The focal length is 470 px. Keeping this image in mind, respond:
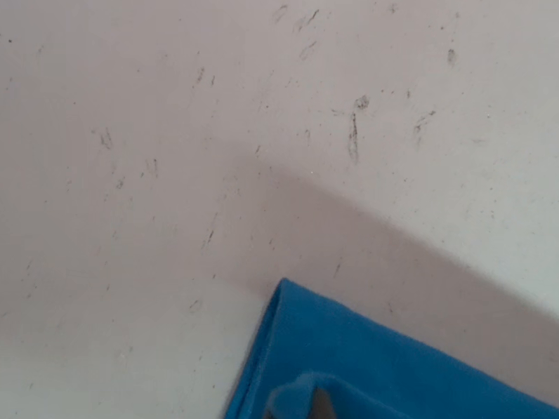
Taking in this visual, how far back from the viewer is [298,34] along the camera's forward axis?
6.87 inches

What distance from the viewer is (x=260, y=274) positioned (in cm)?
16.1

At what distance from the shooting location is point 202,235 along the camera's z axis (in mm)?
160

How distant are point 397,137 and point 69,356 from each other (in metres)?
0.129

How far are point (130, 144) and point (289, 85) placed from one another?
6.0 centimetres

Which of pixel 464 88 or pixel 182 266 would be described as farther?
pixel 464 88

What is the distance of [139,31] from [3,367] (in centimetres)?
10.9

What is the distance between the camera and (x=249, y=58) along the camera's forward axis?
170 mm

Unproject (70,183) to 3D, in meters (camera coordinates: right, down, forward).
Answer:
(-0.068, -0.009, 0.156)

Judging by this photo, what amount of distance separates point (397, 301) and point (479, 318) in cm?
3.0

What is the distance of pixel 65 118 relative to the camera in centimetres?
15.9

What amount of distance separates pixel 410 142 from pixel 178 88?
87 mm

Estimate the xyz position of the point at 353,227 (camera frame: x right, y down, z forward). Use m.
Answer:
(0.027, 0.005, 0.167)

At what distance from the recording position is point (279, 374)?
15.0 cm

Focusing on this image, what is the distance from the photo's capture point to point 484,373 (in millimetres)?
166

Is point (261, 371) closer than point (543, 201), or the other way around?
point (261, 371)

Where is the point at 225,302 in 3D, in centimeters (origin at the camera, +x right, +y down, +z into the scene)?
(-1.7, 2.7, 15.8)

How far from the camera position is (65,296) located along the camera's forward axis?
0.152 m

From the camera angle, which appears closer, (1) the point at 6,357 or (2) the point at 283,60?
(1) the point at 6,357

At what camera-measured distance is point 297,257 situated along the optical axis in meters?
0.163

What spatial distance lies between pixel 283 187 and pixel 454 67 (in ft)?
0.275
